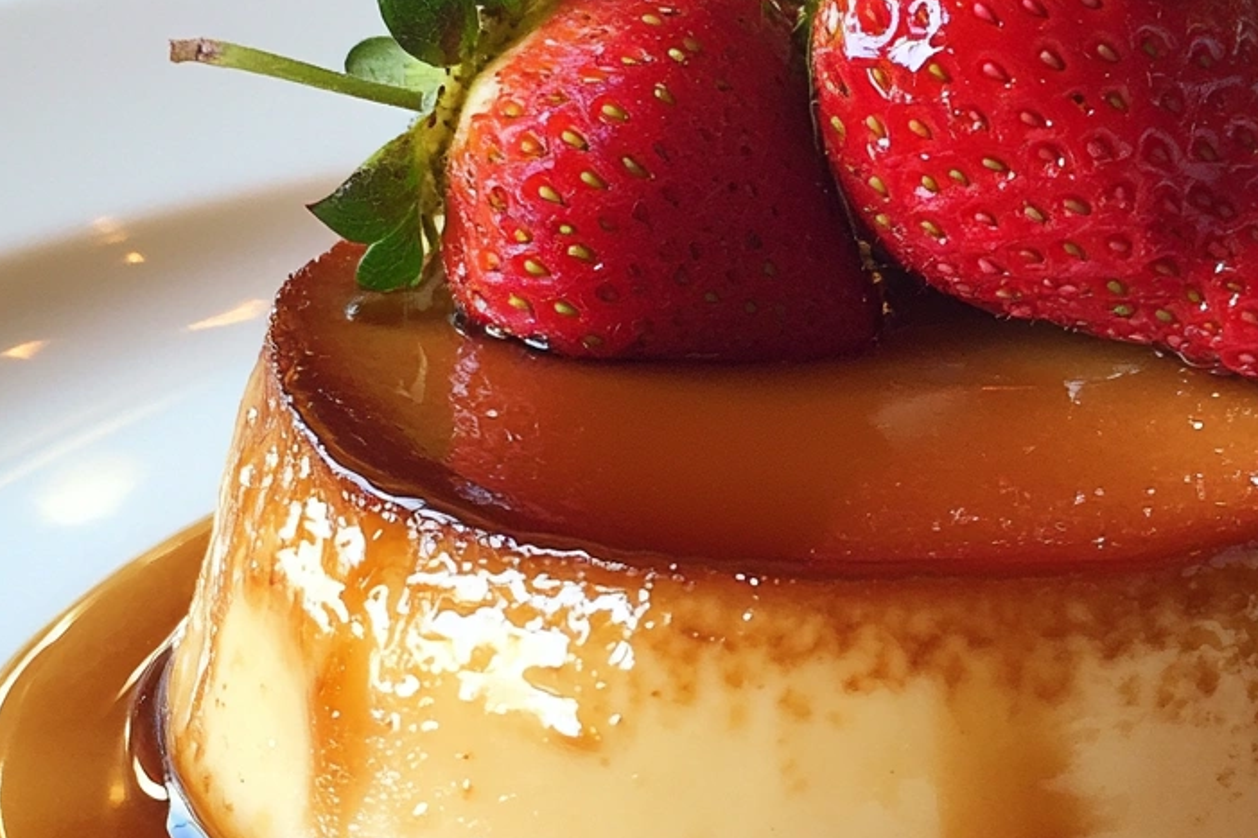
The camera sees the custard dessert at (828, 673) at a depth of 195 millimeters.
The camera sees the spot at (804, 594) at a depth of 194 millimeters.
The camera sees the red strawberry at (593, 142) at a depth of 196 millimeters.
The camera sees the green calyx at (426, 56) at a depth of 202 millimeters.
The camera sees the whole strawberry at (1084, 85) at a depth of 191 millimeters.
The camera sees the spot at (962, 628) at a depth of 194 millimeters.
